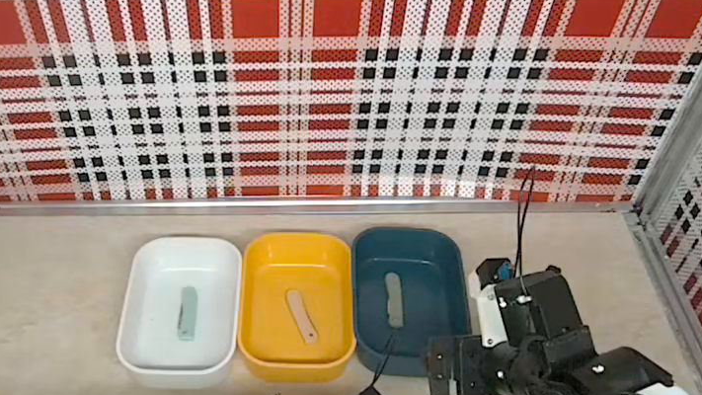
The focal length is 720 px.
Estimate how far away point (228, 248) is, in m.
1.104
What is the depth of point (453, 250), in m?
1.101
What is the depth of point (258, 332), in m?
1.065
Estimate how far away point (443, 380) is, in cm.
78.0
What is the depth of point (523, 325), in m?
0.657
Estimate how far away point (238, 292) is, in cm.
104.0
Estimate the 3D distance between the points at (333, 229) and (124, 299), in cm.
37.7
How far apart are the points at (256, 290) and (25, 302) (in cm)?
35.7
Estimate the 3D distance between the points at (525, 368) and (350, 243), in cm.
45.6
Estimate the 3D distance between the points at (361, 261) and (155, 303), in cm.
32.4
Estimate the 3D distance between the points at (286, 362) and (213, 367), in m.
0.104
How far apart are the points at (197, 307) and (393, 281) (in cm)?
30.4
